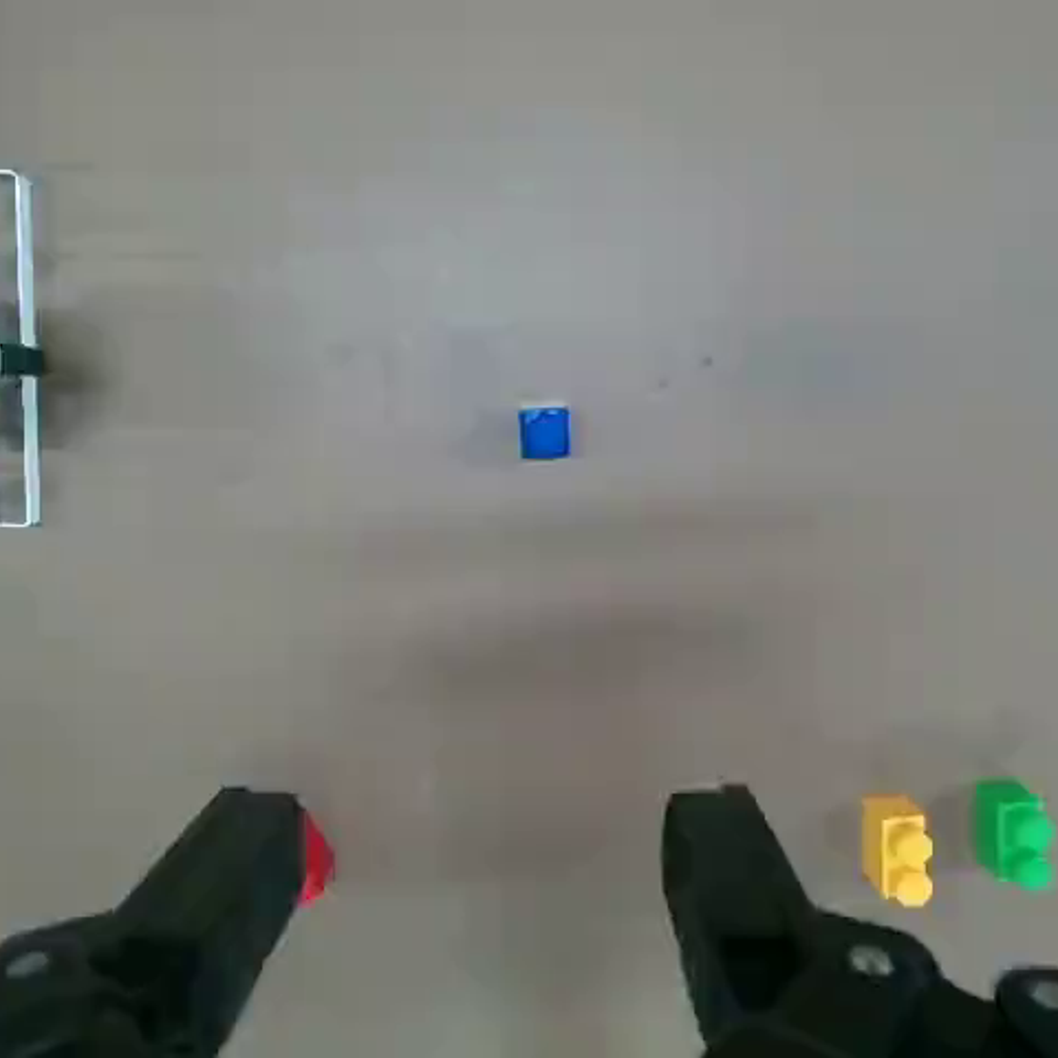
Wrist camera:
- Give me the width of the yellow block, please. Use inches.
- 2.2 inches
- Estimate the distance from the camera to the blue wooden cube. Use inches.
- 21.0 inches
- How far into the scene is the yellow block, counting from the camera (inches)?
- 23.4 inches
